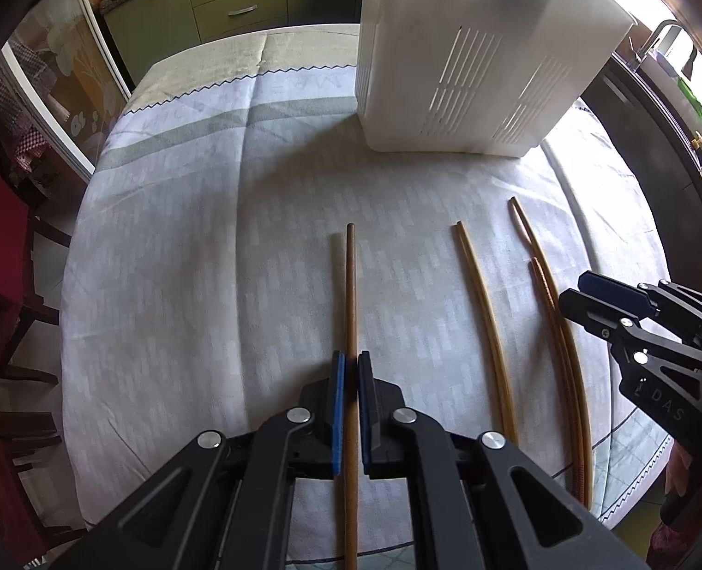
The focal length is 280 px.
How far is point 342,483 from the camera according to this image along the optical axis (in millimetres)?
111

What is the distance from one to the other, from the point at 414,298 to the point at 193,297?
0.113 metres

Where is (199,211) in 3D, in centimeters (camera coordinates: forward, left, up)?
(14.5, 8.8, 4.3)

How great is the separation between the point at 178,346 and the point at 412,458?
0.396 feet

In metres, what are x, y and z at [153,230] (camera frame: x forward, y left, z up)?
(0.139, 0.118, 0.034)

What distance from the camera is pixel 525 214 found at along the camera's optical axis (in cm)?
15.9

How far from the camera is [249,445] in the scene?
0.065 m

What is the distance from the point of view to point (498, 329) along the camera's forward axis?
13.8cm

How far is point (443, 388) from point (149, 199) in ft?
0.677

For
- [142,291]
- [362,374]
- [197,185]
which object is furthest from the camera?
[197,185]

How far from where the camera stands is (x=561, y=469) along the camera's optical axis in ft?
0.375

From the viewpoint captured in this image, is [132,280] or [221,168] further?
[221,168]

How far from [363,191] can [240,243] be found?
0.239ft

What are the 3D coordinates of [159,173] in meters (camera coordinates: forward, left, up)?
(0.151, 0.130, 0.077)

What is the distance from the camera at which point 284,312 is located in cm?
13.2

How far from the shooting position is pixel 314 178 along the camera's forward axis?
0.155 m

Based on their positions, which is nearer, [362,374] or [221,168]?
[362,374]

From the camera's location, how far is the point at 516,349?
13.5 centimetres

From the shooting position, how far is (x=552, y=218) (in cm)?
16.4

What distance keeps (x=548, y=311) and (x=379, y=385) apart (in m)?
0.123

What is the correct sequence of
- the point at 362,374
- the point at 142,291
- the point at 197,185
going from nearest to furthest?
the point at 362,374 → the point at 142,291 → the point at 197,185

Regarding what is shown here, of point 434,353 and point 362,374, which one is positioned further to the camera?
point 434,353

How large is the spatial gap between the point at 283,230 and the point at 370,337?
0.070 meters
